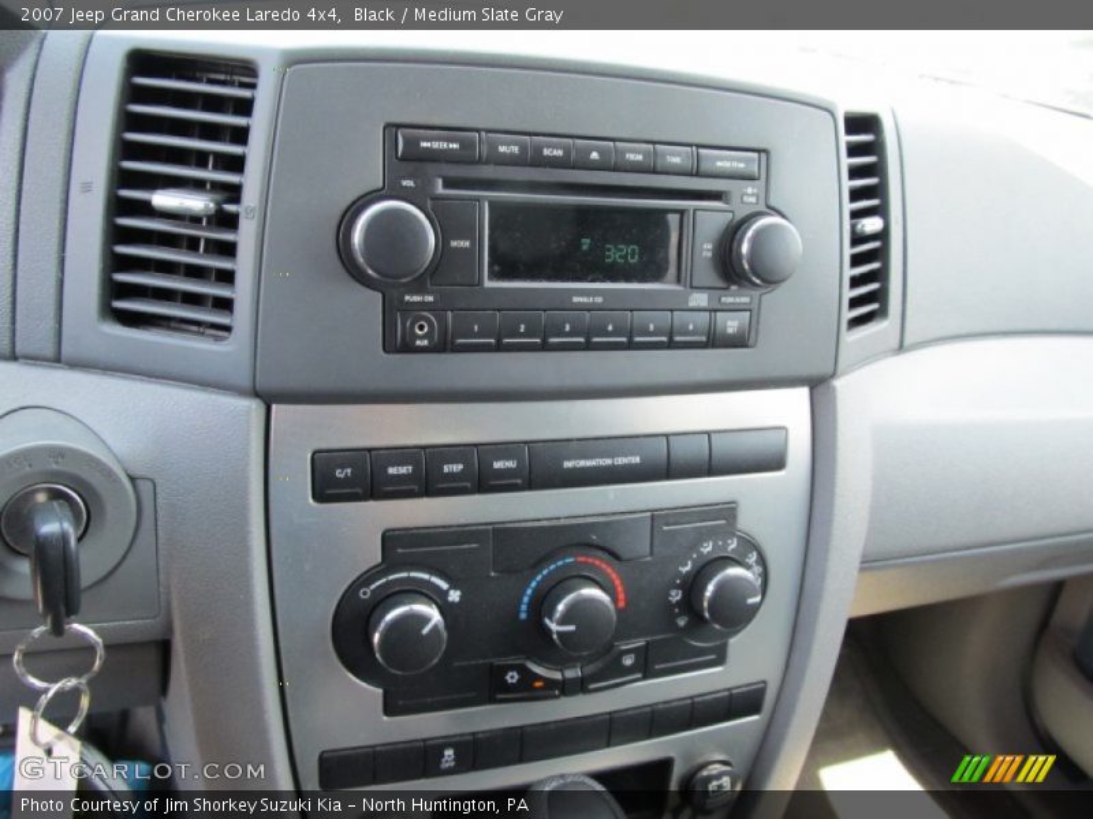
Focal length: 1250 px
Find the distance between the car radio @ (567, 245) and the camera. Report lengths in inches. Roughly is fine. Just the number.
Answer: 20
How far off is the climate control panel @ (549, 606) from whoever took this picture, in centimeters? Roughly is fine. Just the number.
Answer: 54
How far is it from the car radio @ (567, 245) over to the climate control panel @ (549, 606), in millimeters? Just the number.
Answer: 155
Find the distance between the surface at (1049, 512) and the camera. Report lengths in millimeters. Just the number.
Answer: 685
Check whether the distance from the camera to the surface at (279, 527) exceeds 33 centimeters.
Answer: yep
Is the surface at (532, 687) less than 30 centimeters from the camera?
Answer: nope
